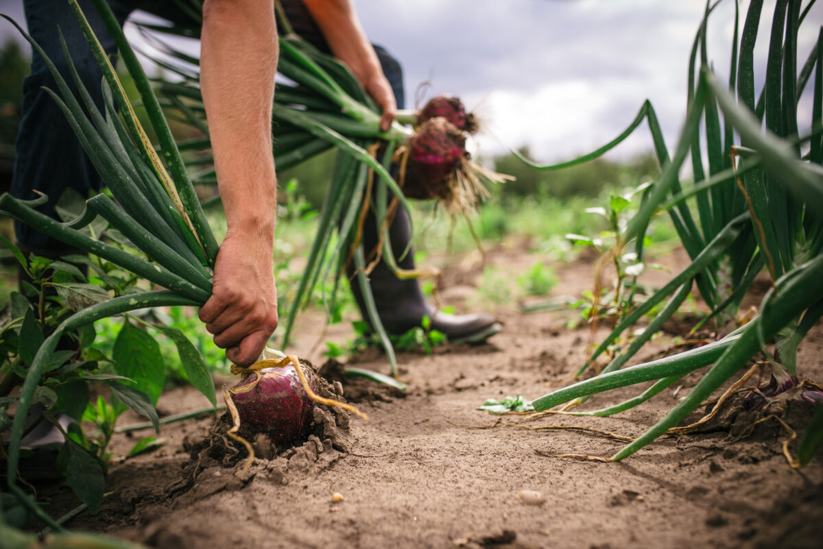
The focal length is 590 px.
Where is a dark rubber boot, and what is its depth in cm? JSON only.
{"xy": [409, 295], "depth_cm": 110.8}
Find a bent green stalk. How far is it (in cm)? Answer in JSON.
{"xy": [642, 372], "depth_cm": 54.0}
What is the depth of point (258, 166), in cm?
58.7
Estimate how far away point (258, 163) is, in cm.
58.8
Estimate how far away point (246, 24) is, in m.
0.602
